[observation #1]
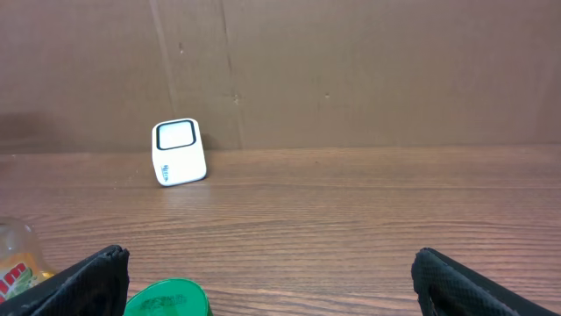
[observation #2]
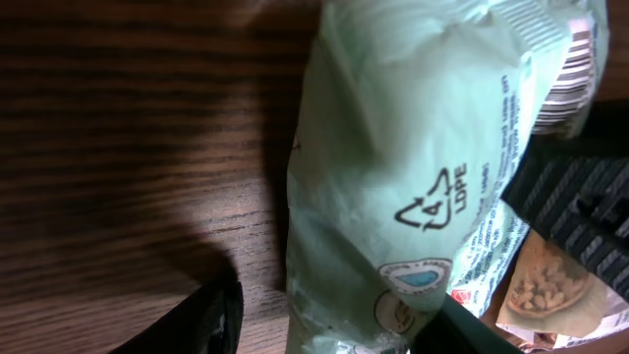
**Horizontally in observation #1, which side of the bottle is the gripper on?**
right

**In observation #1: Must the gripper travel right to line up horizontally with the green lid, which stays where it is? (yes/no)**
no

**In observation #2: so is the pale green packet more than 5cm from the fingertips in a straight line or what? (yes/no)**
yes

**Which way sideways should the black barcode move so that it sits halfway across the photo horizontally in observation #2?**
left

